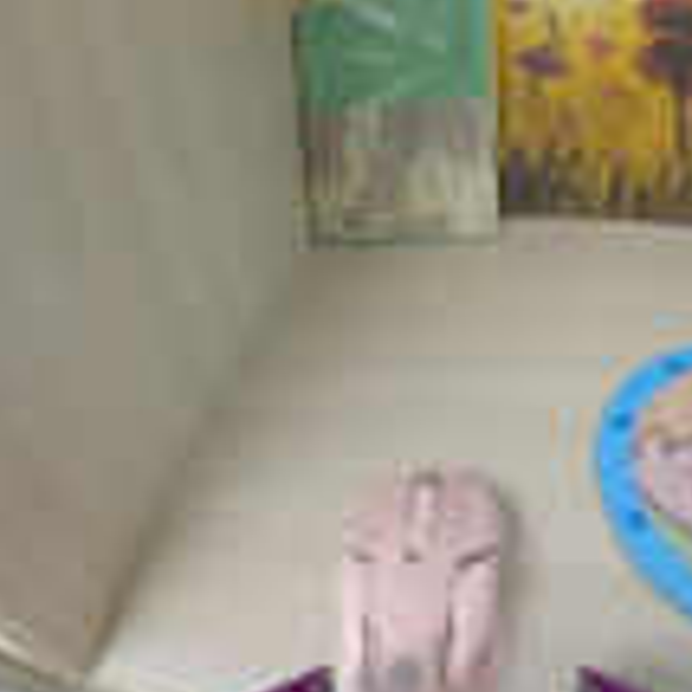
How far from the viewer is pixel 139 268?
12.00 inches

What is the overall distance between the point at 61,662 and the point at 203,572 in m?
0.092

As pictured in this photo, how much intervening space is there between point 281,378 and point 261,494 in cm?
10.0

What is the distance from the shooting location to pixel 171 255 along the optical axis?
0.333m

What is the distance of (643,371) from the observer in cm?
31.2

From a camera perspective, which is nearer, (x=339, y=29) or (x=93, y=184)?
(x=93, y=184)

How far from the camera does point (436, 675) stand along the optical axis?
0.566 feet

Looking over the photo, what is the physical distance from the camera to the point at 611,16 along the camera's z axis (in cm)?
39.5

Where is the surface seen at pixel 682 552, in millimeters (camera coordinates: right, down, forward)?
(151, 90, 211)

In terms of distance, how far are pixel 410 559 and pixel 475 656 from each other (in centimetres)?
4.5

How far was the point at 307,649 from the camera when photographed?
0.220 m

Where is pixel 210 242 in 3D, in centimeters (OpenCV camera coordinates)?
(-9.3, -7.3, 37.5)

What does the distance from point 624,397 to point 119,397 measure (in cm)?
28.1

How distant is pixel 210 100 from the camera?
1.174 feet

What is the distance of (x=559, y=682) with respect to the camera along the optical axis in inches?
7.16

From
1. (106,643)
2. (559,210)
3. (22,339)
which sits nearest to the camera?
(22,339)

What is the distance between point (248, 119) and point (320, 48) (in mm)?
111

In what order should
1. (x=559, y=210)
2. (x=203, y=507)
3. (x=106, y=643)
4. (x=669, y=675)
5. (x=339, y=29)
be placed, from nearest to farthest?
1. (x=669, y=675)
2. (x=106, y=643)
3. (x=203, y=507)
4. (x=339, y=29)
5. (x=559, y=210)

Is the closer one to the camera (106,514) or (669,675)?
(669,675)

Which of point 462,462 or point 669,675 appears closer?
point 669,675

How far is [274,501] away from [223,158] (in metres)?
0.239

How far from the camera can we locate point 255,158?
42.7 centimetres

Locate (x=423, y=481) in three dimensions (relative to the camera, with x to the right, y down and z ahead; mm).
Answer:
(34, 60, 246)
